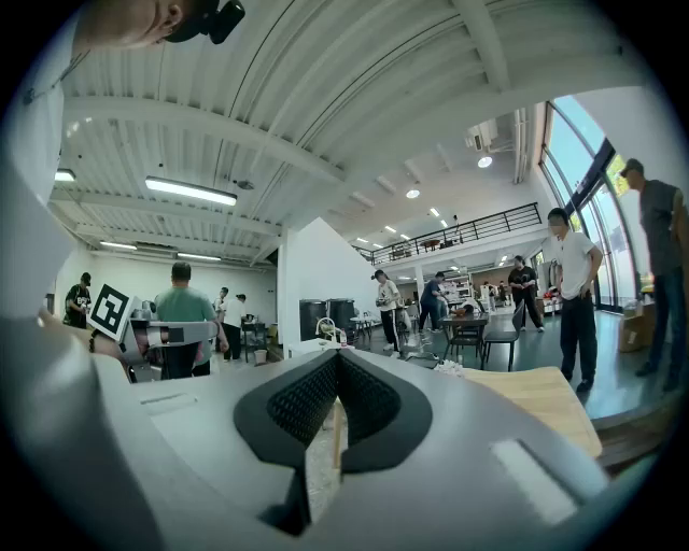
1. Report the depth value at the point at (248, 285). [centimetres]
486.9 cm
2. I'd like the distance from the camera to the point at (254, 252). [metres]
4.404 m
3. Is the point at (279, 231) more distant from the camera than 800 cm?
no
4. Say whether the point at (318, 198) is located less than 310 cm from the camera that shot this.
yes
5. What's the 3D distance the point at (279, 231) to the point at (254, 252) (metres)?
1.774 m
